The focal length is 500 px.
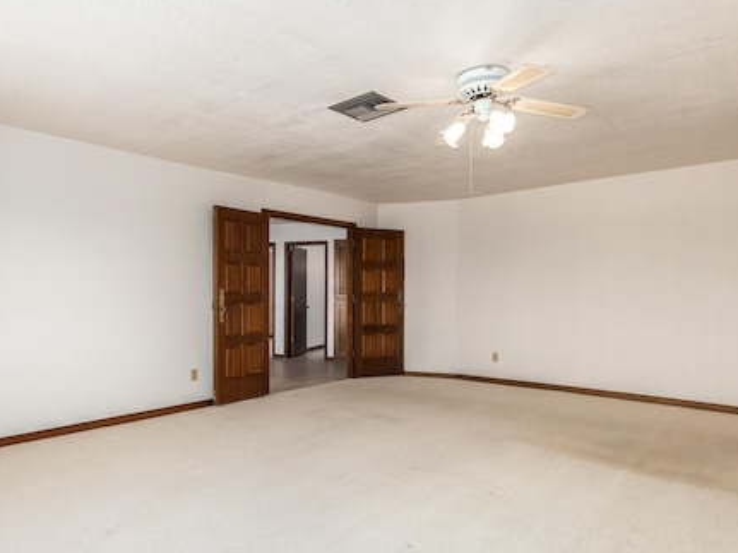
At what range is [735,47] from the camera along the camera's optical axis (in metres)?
2.82

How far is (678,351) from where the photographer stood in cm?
563

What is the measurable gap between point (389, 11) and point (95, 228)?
132 inches

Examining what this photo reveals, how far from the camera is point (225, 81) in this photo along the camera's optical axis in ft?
9.88

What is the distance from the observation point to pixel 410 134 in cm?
411

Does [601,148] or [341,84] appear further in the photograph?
[601,148]

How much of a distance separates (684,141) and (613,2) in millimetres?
2813

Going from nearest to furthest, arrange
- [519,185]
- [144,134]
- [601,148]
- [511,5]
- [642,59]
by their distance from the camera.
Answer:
1. [511,5]
2. [642,59]
3. [144,134]
4. [601,148]
5. [519,185]

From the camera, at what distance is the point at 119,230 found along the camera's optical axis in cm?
451

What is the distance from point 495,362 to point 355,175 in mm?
3171

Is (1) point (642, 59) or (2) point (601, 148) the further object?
(2) point (601, 148)

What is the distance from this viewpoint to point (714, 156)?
17.1 feet

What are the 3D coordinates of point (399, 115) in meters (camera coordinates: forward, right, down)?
(3.65, 0.21, -1.15)

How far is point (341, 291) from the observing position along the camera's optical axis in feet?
28.8

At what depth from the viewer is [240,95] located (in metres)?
3.23

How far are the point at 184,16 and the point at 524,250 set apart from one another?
528 centimetres

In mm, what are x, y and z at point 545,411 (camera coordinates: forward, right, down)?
(5154, 1740, 1358)

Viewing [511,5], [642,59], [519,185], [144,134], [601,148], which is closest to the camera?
[511,5]

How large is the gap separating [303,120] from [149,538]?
2877 millimetres

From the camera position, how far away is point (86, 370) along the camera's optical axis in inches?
167

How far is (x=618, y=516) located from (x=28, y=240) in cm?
457

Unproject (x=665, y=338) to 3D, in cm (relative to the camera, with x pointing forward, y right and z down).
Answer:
(570, 316, 67)

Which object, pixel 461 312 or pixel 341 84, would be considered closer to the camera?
pixel 341 84
